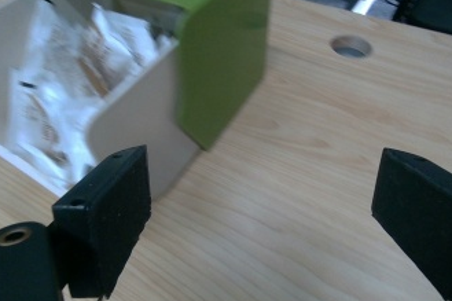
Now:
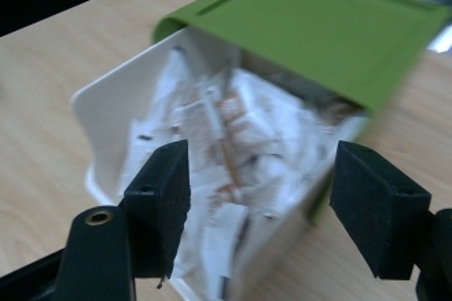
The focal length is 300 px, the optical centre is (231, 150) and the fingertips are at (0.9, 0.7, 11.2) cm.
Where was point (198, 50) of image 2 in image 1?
[68, 1]
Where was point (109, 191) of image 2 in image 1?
out of view
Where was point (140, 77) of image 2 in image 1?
[10, 27]
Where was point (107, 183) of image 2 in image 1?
out of view
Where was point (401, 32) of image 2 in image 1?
out of view
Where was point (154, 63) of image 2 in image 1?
[22, 14]
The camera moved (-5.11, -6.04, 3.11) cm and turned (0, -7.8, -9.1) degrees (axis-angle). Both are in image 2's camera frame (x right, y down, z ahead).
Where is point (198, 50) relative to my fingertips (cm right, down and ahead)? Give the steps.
Same point in image 1: (68, 1)
Lens distortion: small
Corrected for the turn = (68, 1) rotated by (0, 7.8, 9.1) degrees = (141, -10)
Shift in y = -10 - 50 = -60 px
Pixels from centre = -10 - 150 = -160 px
Depth = (focal length × move down - pixels from centre × move ahead) / shift = (300 × (-6.04) - (-160) × 3.11) / (-60) = (-1812 - (-497.6)) / (-60) = -1314.4 / (-60) = 21.9 cm
Right of the camera = (x - centre x) × depth / focal length = (198 - 231) × 21.9 / 300 = -2.4 cm
Down from the camera = (y - centre y) × depth / focal length = (50 - 150) × 21.9 / 300 = -7.3 cm
Offset = (right, down, depth) - fingertips = (-2.4, -7.3, 21.9) - (0.9, 0.7, 11.2) = (-3.3, -8.0, 10.7) cm
Would the fingertips close on that exact spot? no
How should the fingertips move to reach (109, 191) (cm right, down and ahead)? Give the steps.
Same point in image 1: out of view, so can't triangulate
Estimated depth ≈ 20.2 cm
Right of the camera = (x - centre x) × depth / focal length = (109 - 231) × 20.2 / 300 = -8.2 cm
Down from the camera = (y - centre y) × depth / focal length = (191 - 150) × 20.2 / 300 = 2.8 cm
Offset = (right, down, depth) - fingertips = (-8.2, 2.8, 20.2) - (0.9, 0.7, 11.2) = (-9.1, 2.1, 9.0) cm
Would the fingertips close on that exact spot? no
